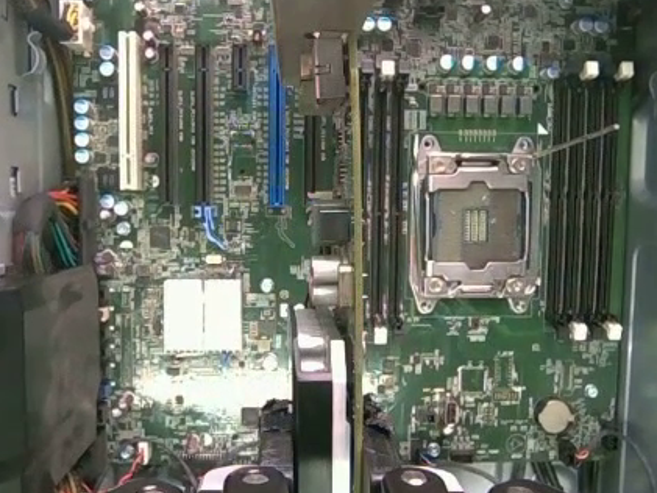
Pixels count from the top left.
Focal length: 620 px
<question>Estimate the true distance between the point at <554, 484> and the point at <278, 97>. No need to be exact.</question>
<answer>11in.</answer>
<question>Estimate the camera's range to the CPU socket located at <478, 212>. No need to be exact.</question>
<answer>14in.</answer>
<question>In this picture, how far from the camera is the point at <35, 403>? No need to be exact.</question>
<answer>10in.</answer>
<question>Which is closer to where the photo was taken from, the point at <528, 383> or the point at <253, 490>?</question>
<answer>The point at <253, 490>.</answer>
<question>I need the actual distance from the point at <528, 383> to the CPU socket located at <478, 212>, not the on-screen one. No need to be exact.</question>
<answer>4in.</answer>
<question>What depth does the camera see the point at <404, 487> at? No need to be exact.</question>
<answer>4in.</answer>
